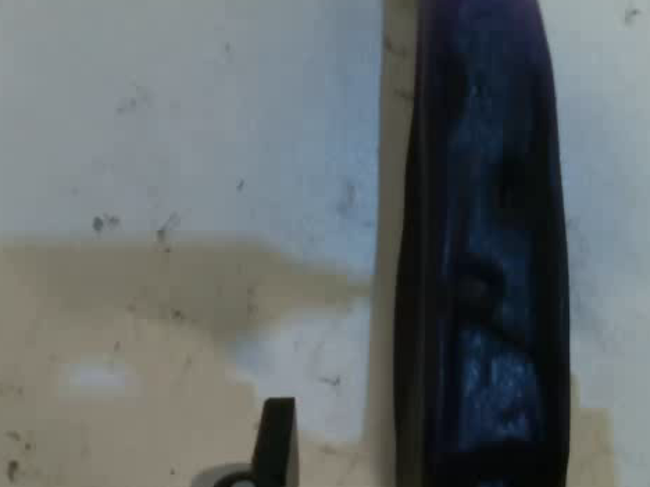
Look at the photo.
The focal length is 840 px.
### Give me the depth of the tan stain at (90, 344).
0.220 meters

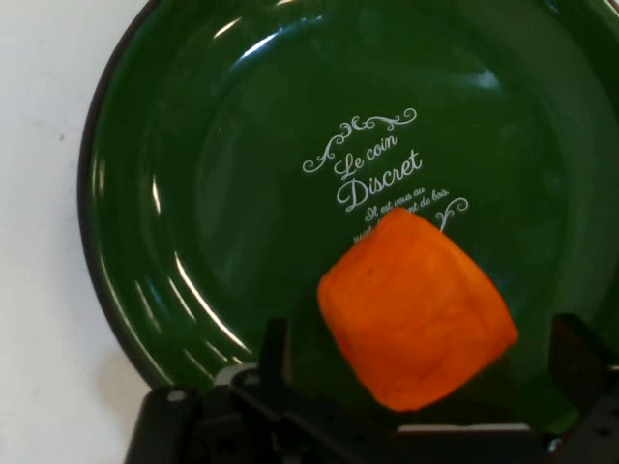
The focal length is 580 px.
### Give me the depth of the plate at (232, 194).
0.253 meters

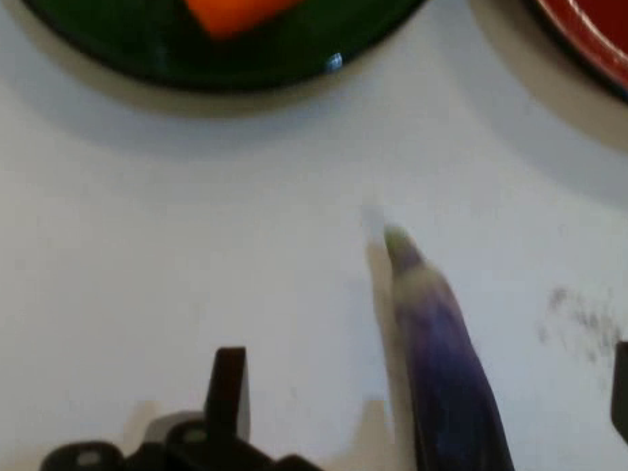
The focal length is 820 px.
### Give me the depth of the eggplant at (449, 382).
0.323 meters

